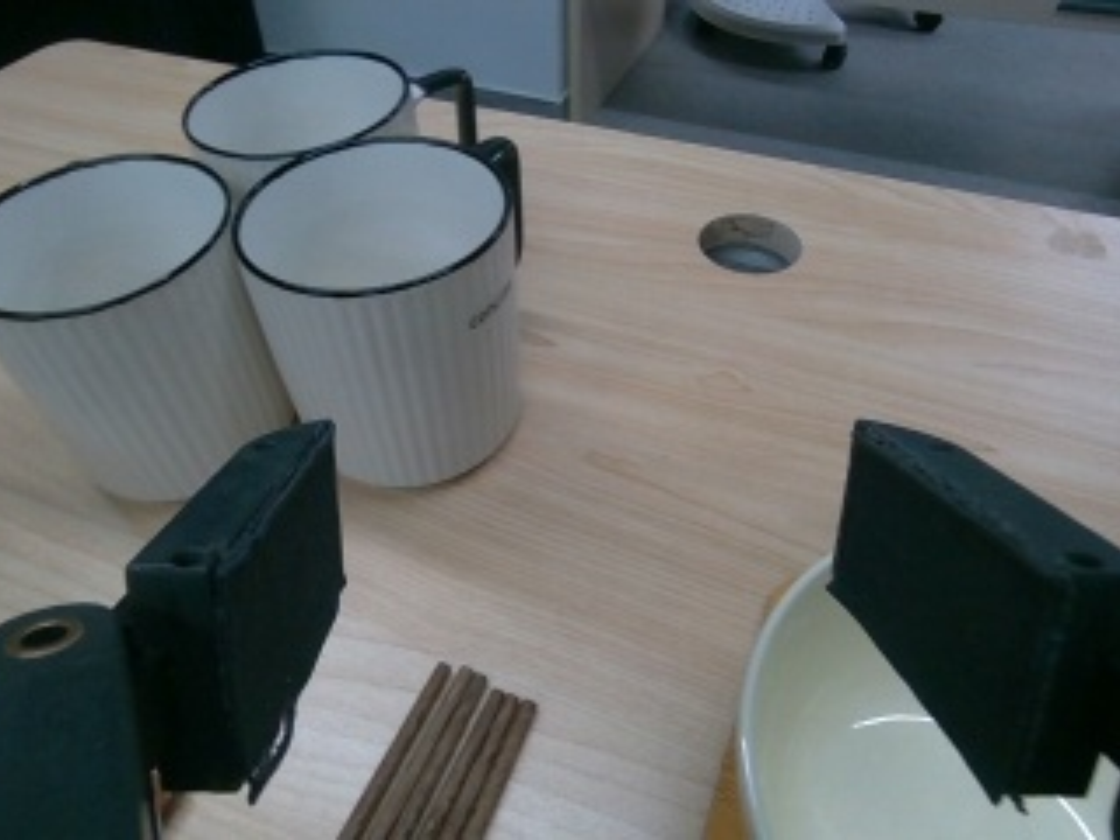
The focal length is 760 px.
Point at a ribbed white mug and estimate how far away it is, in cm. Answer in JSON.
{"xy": [89, 264], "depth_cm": 27.3}
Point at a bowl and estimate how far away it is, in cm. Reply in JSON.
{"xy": [852, 771], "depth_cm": 20.0}
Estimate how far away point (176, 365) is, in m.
0.23
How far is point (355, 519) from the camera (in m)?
0.28
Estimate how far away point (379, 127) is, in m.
0.27
